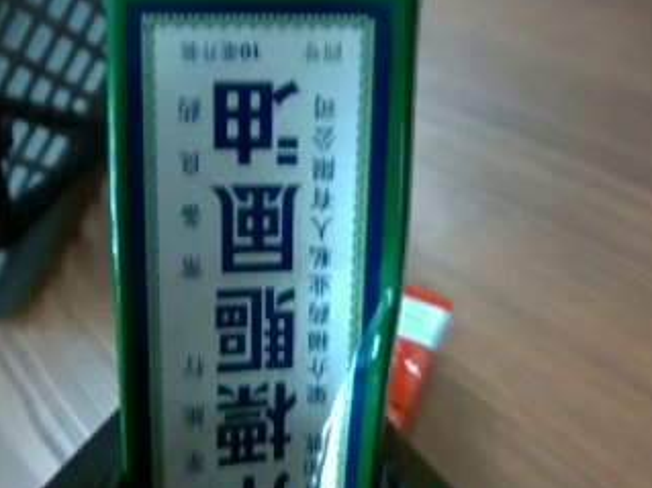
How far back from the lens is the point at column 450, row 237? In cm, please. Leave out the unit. 43.7
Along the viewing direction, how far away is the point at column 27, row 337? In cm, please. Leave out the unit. 57.5
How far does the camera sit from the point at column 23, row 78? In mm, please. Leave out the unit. 475
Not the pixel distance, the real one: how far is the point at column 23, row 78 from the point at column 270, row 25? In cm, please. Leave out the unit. 47.7
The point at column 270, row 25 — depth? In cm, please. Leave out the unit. 6.6
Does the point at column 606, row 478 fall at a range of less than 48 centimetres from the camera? Yes.
